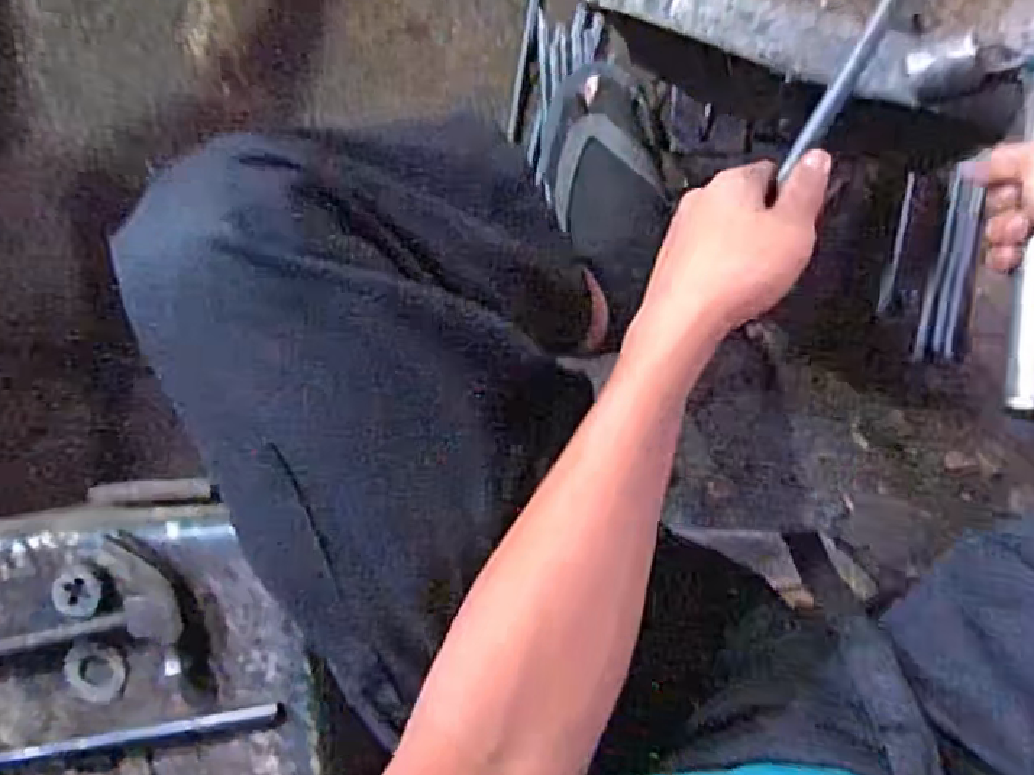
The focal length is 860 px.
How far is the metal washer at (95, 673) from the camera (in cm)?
61.1
